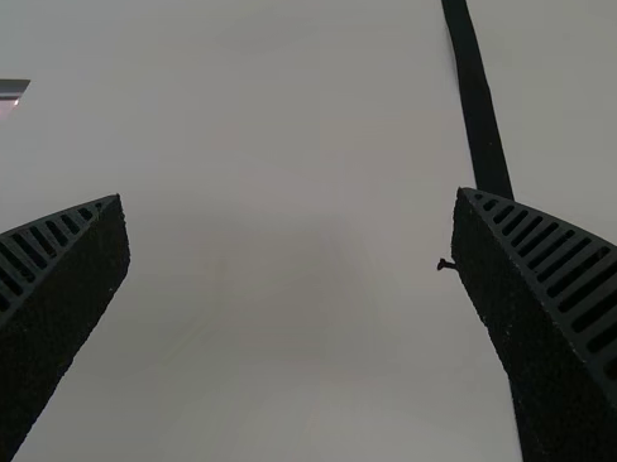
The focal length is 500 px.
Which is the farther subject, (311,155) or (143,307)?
(311,155)

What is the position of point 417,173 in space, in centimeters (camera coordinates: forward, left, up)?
(34.7, -7.7, 4.1)

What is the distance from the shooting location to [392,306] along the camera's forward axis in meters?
0.29

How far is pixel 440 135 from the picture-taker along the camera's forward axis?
0.37m

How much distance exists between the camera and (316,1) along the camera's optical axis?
47.0 centimetres

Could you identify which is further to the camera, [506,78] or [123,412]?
[506,78]

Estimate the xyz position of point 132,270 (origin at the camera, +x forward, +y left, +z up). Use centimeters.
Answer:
(30.8, 10.8, -2.4)

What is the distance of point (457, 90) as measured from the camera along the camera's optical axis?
1.299 feet

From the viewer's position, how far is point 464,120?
375 mm

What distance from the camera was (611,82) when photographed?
40.0 cm

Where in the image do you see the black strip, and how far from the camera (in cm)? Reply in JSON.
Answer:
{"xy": [478, 97], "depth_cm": 39.0}

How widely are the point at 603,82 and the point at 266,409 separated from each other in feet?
1.22

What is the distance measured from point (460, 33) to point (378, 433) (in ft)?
1.16

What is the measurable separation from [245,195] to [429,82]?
18.3cm

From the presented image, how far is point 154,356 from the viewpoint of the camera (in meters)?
0.28

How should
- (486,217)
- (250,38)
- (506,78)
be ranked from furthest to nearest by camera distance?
1. (250,38)
2. (506,78)
3. (486,217)

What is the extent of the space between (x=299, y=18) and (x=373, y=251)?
0.26 metres

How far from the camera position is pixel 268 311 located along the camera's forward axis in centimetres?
29.1
